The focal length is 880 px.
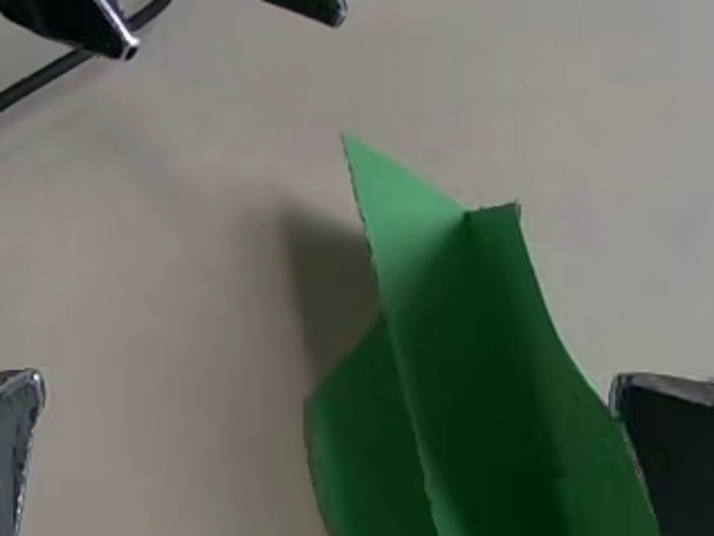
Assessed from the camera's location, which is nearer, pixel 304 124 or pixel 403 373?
pixel 403 373

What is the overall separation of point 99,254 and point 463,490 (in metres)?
0.127

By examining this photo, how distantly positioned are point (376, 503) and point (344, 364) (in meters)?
0.040

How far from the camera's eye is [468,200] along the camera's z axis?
0.264 meters

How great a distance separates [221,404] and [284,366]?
1.9 cm

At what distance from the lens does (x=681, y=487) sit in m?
0.093

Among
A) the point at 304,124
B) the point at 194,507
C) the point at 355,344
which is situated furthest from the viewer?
the point at 304,124

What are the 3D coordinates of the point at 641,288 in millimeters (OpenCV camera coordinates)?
(75, 6, 240)

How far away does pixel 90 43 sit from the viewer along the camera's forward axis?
17.2 centimetres

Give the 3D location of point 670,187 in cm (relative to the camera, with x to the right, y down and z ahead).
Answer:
(9.0, -2.3, 26.5)

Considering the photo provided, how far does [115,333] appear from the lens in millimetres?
234

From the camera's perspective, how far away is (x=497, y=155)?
0.277 metres

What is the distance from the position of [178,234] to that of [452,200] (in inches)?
3.19

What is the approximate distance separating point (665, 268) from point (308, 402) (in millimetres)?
104

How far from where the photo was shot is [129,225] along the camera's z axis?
0.263 meters

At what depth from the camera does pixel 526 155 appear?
10.87 inches

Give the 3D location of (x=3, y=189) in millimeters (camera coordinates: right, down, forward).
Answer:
(-114, -25, 274)

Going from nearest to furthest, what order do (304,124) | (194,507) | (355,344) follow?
(194,507) < (355,344) < (304,124)

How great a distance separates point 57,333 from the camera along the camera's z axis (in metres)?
0.234

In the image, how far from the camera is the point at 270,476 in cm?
20.3

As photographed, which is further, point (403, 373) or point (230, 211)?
point (230, 211)

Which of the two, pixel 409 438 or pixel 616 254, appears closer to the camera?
pixel 409 438

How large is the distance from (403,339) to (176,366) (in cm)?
6.0
